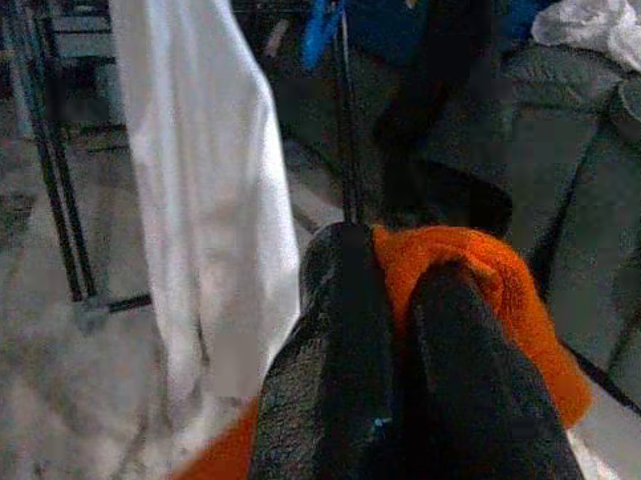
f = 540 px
lens-to-spot at (x=615, y=284) distance - 0.870 m
depth at the spot at (x=47, y=393) - 0.887 m
distance from camera to the spot at (x=19, y=381) - 0.896 m
closer to viewer the spot at (x=138, y=468) vs the spot at (x=194, y=214) - The spot at (x=194, y=214)
the spot at (x=589, y=220) range from camera - 0.885 m
measured depth of the spot at (x=576, y=131) - 0.861 m
